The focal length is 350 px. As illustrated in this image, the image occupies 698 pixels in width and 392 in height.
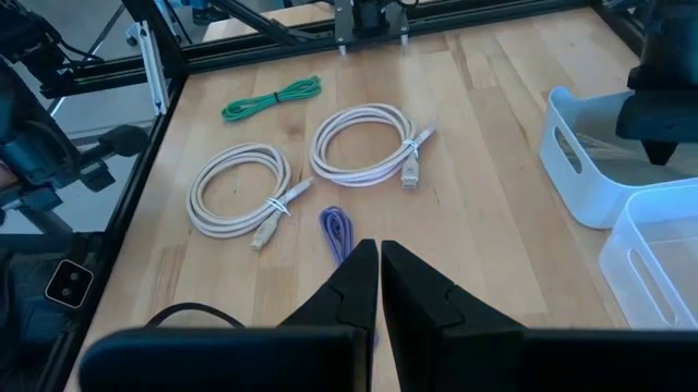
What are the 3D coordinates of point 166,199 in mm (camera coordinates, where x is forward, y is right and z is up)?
(479, -245, -8)

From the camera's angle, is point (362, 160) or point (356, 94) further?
point (356, 94)

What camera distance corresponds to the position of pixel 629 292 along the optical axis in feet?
0.967

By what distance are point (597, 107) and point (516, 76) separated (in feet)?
0.481

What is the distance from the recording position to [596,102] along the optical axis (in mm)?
384

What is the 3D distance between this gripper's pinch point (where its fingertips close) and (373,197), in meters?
0.316

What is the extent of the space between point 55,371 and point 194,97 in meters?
0.437

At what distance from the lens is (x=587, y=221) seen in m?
0.354

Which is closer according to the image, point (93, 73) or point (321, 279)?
point (321, 279)

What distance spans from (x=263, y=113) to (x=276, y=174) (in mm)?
138

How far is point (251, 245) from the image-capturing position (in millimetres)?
405

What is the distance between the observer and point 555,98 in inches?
14.57

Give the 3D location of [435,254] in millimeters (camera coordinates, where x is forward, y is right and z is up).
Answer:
(369, 92, -63)

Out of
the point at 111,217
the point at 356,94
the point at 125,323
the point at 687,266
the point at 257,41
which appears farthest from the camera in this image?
the point at 257,41

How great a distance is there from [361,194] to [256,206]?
5.19 inches

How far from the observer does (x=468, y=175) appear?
1.382ft

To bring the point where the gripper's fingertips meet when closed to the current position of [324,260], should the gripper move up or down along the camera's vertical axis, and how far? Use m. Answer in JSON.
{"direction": "down", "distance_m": 0.054}

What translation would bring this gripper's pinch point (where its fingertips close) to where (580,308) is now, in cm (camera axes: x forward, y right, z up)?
(20.6, 19.9, -8.4)

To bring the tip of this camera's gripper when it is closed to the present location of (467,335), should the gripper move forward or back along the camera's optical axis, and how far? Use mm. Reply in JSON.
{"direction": "back", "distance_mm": 55}

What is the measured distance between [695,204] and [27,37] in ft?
3.106

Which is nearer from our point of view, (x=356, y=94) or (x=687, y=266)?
(x=687, y=266)

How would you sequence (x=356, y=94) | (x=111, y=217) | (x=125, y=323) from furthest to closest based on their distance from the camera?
(x=356, y=94)
(x=111, y=217)
(x=125, y=323)

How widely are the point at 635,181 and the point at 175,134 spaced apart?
2.024 feet

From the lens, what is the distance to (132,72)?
0.664 m

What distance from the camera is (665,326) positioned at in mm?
262

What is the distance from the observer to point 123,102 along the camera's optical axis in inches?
25.82

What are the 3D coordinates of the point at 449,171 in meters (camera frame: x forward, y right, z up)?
(0.429, 0.124, 0.027)
